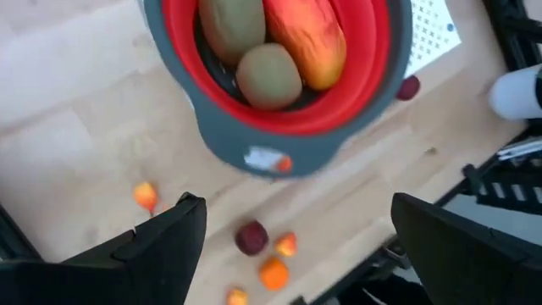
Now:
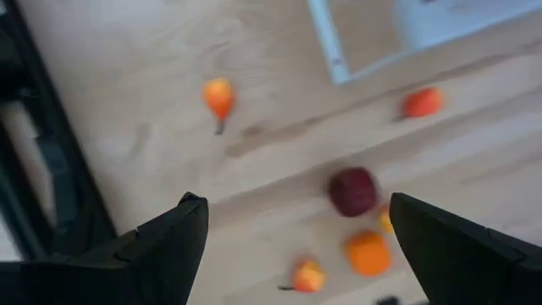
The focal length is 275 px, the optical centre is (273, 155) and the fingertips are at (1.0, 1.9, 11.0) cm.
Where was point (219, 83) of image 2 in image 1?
[145, 188]
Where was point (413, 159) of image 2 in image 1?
[288, 205]
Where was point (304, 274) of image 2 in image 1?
[232, 300]
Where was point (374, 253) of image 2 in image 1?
[276, 272]
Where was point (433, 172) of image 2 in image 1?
[304, 208]
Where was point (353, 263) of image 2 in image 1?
[264, 283]
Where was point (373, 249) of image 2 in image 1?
[275, 270]
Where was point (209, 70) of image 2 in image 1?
[135, 178]
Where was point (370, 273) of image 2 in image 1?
[277, 286]
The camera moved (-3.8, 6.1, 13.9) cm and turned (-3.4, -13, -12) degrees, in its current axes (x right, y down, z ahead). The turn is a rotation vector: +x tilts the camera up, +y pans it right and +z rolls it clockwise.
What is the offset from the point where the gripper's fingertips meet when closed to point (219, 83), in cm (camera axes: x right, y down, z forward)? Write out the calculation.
In image 1: (145, 188)
Lens distortion: small
Without the rotation = (145, 188) rotated by (3.4, 13, 12) degrees = (213, 151)
Shift in y = 151 - 83 = 68 px
Pixels from centre = 151 - 155 = -4 px
Depth = (focal length * move down - pixels from centre * move ahead) / shift = (275 * 6.1 - (-4) * 13.9) / 68 = (1677.5 - (-55.6)) / 68 = 1733.1 / 68 = 25.5 cm
Right of the camera = (x - centre x) * depth / focal length = (219 - 273) * 25.5 / 275 = -5.0 cm
Down from the camera = (y - centre y) * depth / focal length = (83 - 155) * 25.5 / 275 = -6.7 cm
From the fingertips = (right, down, depth) - fingertips = (-5.0, -6.7, 25.5) - (1.0, 1.9, 11.0) = (-6.0, -8.6, 14.5) cm
Is that point where the fingertips would close? no
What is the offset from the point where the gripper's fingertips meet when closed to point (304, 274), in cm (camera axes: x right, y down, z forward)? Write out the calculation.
In image 1: (232, 300)
Lens distortion: small
Without the rotation = (232, 300) rotated by (3.4, 13, 12) degrees = (268, 273)
Shift in x = 268 - 304 = -36 px
Pixels from centre = 268 - 273 = -5 px
Depth = (focal length * move right - pixels from centre * move ahead) / shift = (275 * (-3.8) - (-5) * 13.9) / (-36) = (-1045 - (-69.5)) / (-36) = -975.5 / (-36) = 27.1 cm
Right of the camera = (x - centre x) * depth / focal length = (304 - 273) * 27.1 / 275 = 3.1 cm
Down from the camera = (y - centre y) * depth / focal length = (274 - 155) * 27.1 / 275 = 11.7 cm
From the fingertips = (right, down, depth) - fingertips = (3.1, 11.7, 27.1) - (1.0, 1.9, 11.0) = (2.1, 9.8, 16.1) cm
Is that point where the fingertips would close? no
